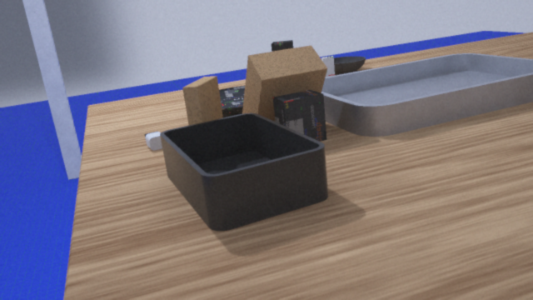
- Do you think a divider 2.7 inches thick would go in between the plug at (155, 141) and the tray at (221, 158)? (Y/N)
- Y
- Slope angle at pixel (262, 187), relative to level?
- about 90°
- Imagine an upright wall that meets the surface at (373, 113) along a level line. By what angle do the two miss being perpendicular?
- about 90°
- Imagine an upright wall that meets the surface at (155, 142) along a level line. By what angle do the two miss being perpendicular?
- about 90°
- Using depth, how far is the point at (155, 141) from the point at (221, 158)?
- about 4.6 inches
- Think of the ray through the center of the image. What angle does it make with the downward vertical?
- about 72°
